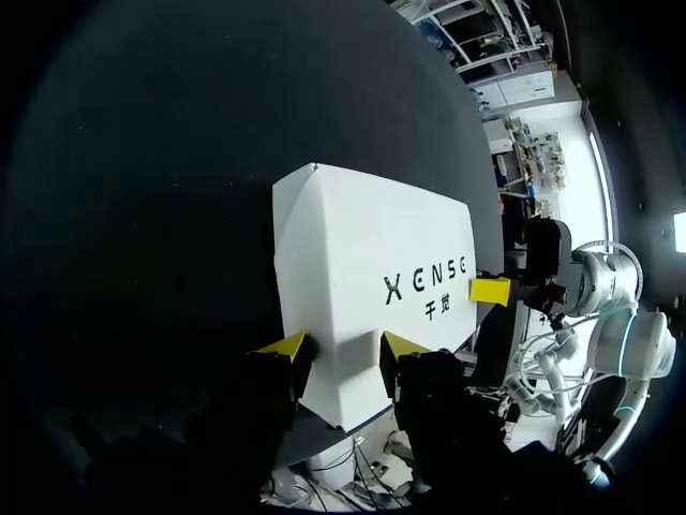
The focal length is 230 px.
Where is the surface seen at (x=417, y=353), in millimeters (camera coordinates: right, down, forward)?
(30, 42, 84)

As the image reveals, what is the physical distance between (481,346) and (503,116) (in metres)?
4.200

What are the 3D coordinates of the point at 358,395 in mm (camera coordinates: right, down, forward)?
(7, 74, 101)

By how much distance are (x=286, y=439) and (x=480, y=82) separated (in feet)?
14.055

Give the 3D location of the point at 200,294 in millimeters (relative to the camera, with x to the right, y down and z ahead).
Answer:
(-72, 21, 95)

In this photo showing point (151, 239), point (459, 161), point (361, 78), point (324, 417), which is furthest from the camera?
point (459, 161)

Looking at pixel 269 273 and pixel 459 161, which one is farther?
pixel 459 161

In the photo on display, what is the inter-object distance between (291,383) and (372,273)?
6.4 centimetres

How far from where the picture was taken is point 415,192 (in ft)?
0.474

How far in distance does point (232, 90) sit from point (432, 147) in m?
0.241

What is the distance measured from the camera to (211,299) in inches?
3.88

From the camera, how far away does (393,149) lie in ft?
0.651

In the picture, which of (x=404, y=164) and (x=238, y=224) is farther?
(x=404, y=164)

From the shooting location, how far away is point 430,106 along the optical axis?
270 millimetres

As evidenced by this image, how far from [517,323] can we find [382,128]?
1.263 meters

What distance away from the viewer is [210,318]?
9.7 centimetres

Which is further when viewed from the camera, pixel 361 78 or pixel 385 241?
pixel 361 78

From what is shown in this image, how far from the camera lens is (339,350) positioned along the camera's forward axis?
0.095 m

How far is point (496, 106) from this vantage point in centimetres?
285.5

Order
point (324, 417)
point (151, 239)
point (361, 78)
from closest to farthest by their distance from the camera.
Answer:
point (151, 239)
point (324, 417)
point (361, 78)

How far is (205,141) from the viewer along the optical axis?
95 mm

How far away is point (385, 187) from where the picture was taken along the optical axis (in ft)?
0.403

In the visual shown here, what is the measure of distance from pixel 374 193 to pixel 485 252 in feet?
1.219
